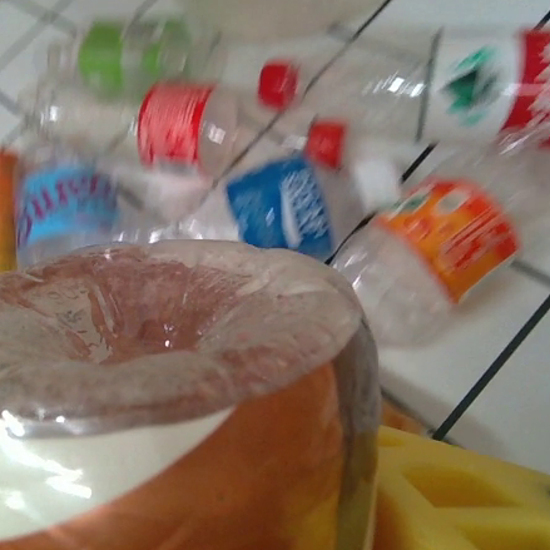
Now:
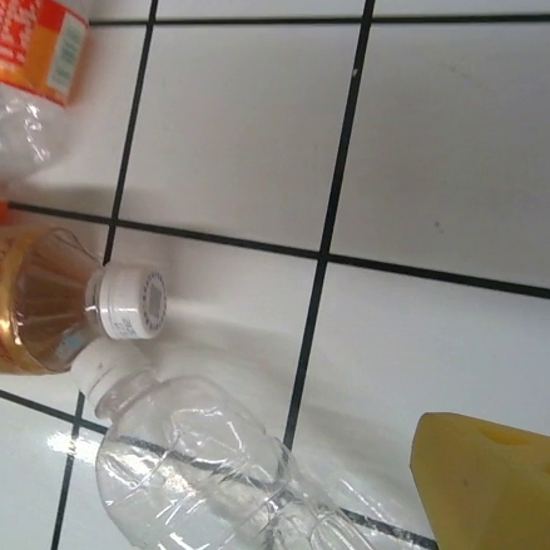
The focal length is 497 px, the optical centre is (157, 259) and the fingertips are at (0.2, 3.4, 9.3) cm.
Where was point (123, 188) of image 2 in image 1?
[466, 408]
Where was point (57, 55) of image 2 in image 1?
[484, 277]
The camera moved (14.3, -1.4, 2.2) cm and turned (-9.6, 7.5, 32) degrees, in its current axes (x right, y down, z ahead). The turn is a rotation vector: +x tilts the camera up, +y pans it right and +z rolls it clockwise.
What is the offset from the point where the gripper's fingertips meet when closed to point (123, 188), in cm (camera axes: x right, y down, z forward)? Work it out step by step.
Same point in image 1: (466, 408)
Lens distortion: small
Corrected for the turn = (466, 408) rotated by (9.6, -7.5, -32) degrees = (390, 165)
Parallax in x = 390 − 123 = 267 px
Pixels from centre = 390 − 157 = 233 px
Depth = (focal length × move right − pixels from centre × move ahead) / parallax = (497 × 14.3 − 233 × 2.2) / 267 = (7107.1 − 512.6) / 267 = 6594.5 / 267 = 24.7 cm
Right of the camera = (x − centre x) × depth / focal length = (123 − 157) × 24.7 / 497 = -1.7 cm
Down from the camera = (y − centre y) × depth / focal length = (188 − 259) × 24.7 / 497 = -3.5 cm
Offset = (right, down, depth) − fingertips = (-1.7, -3.5, 24.7) − (0.2, 3.4, 9.3) = (-1.9, -6.9, 15.4) cm
Between the fingers? no
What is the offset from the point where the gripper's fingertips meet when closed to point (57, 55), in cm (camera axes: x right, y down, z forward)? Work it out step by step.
Same point in image 1: (484, 277)
Lens distortion: small
Corrected for the turn = (484, 277) rotated by (9.6, -7.5, -32) degrees = (350, 46)
Parallax in x = 350 − 57 = 293 px
Pixels from centre = 350 − 157 = 193 px
Depth = (focal length × move right − pixels from centre × move ahead) / parallax = (497 × 14.3 − 193 × 2.2) / 293 = (7107.1 − 424.6) / 293 = 6682.5 / 293 = 22.8 cm
Right of the camera = (x − centre x) × depth / focal length = (57 − 157) × 22.8 / 497 = -4.6 cm
Down from the camera = (y − centre y) × depth / focal length = (55 − 259) × 22.8 / 497 = -9.4 cm
Offset = (right, down, depth) − fingertips = (-4.6, -9.4, 22.8) − (0.2, 3.4, 9.3) = (-4.8, -12.8, 13.5) cm
Between the fingers? no
